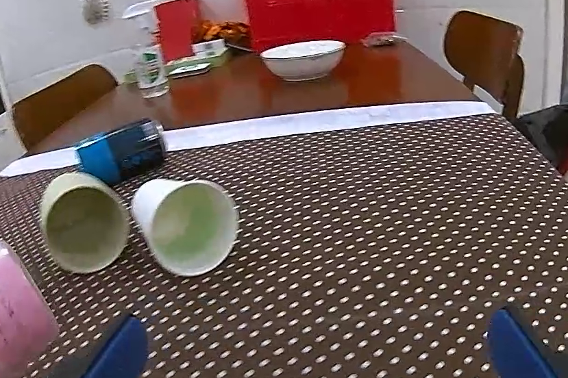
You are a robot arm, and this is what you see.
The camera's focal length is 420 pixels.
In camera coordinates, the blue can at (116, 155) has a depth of 46 centimetres.
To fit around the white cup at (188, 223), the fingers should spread 8 centimetres.
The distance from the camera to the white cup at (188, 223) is 33 centimetres.
